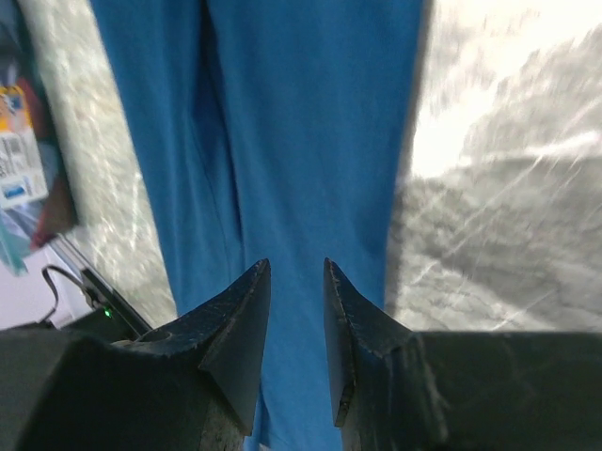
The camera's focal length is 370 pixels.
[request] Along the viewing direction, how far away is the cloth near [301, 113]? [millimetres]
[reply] The camera is 167 millimetres from the cloth near [301, 113].
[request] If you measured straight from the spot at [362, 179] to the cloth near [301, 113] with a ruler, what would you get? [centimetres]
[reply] approx 4.2 centimetres
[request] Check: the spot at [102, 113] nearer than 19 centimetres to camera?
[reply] No.
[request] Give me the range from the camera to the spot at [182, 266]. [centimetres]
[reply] Its depth is about 30.4 centimetres.
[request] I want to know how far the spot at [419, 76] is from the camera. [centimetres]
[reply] Depth: 13.1 centimetres.
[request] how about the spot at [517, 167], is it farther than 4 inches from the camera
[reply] Yes.
